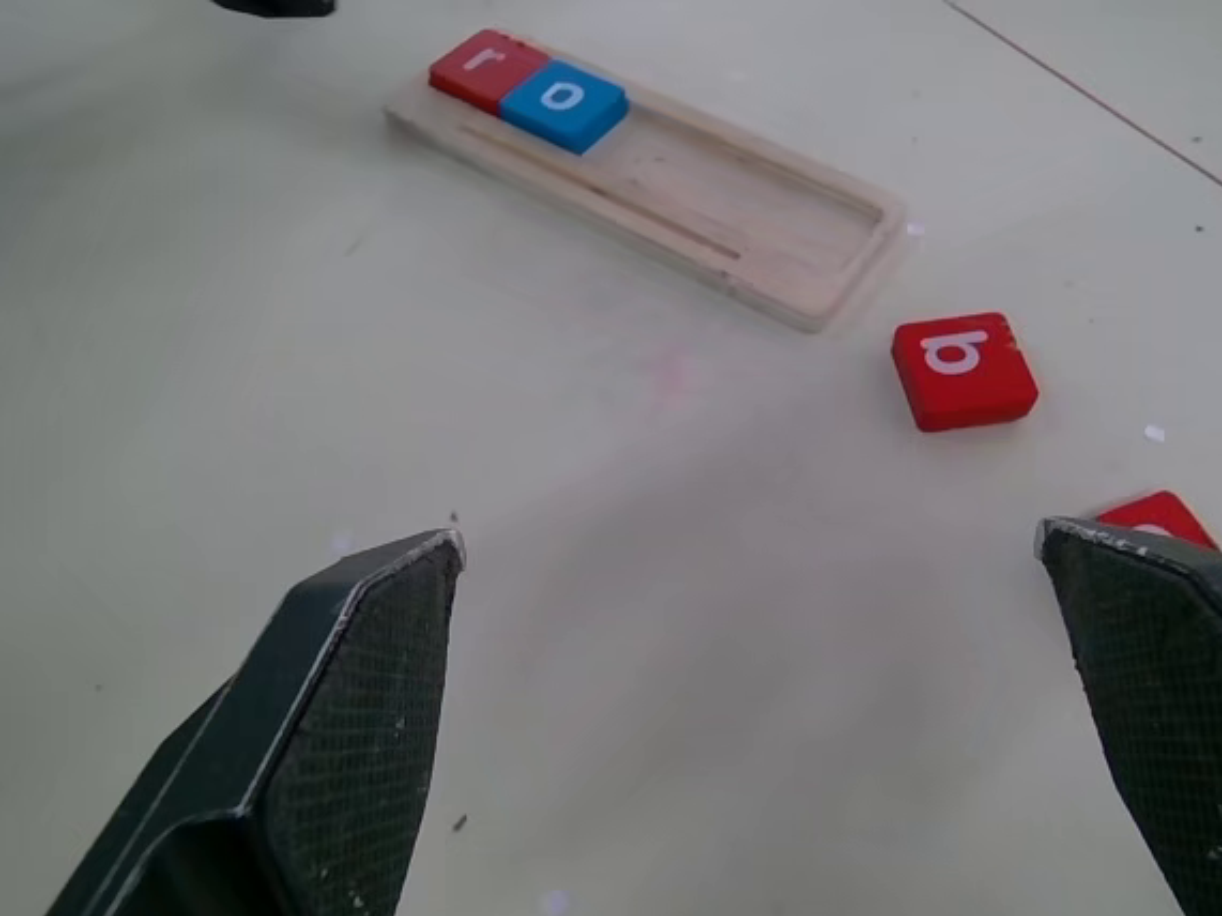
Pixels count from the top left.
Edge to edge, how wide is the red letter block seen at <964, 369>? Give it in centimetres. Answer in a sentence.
A grasp on the red letter block seen at <964, 369> requires a jaw opening of about 3.2 cm.

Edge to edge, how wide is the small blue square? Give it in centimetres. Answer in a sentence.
A grasp on the small blue square requires a jaw opening of about 3.5 cm.

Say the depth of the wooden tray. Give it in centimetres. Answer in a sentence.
From the viewpoint of this photo, the wooden tray is 25.9 cm away.

